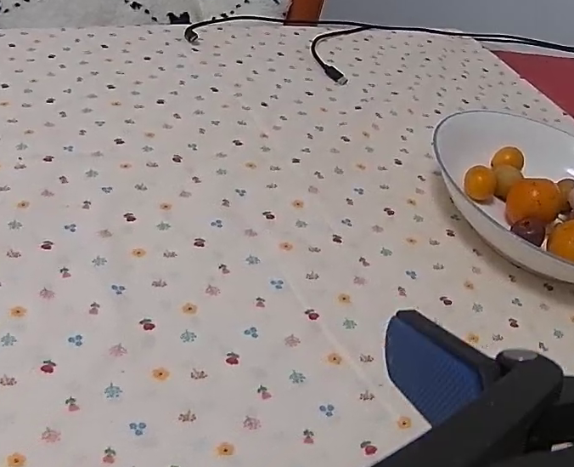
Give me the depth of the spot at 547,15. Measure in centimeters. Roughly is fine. Depth: 120 cm.
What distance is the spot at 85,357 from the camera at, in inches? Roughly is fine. It's roughly 11 in from the lens.
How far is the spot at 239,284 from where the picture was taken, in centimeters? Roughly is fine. 35 cm.
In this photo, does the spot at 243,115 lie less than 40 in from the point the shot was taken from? yes
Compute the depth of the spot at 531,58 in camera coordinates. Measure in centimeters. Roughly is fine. It's about 81 cm away.
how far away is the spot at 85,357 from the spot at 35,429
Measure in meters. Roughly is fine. Roughly 0.05 m in a straight line.
